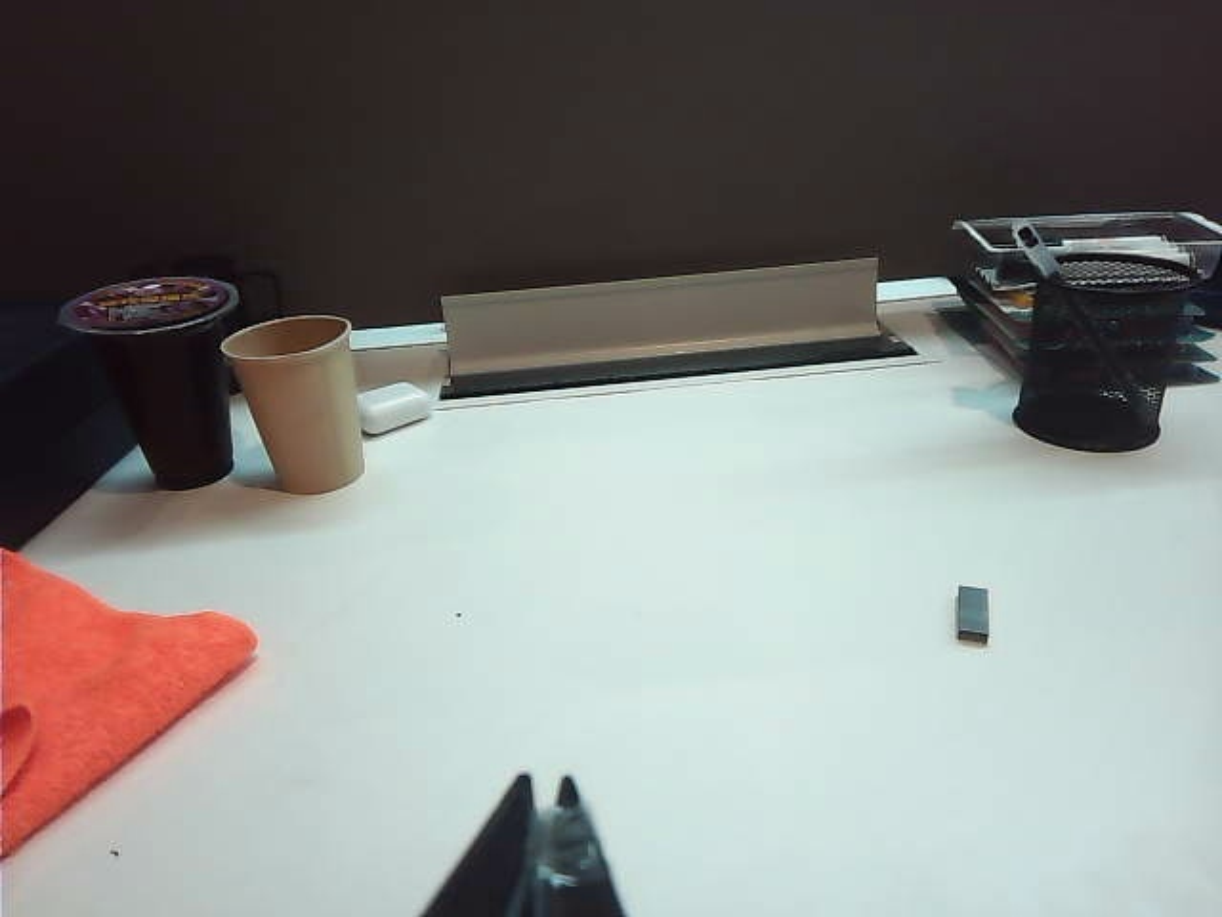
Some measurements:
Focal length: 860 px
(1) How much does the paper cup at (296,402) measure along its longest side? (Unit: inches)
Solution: The object referred to as the paper cup at (296,402) is roughly 4.3 inches long.
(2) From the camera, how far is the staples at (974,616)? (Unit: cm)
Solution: The staples at (974,616) appears at a camera distance of 38.3 centimeters.
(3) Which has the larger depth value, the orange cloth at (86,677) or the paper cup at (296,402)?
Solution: Ranking the orange cloth at (86,677) and the paper cup at (296,402) by depth, the farther comes out as the paper cup.
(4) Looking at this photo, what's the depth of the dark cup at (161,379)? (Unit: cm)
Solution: The camera sees the dark cup at (161,379) at a depth of 50.5 centimeters.
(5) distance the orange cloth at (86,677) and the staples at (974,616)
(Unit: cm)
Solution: The 3D distance between the orange cloth at (86,677) and the staples at (974,616) comes to 38.8 centimeters.
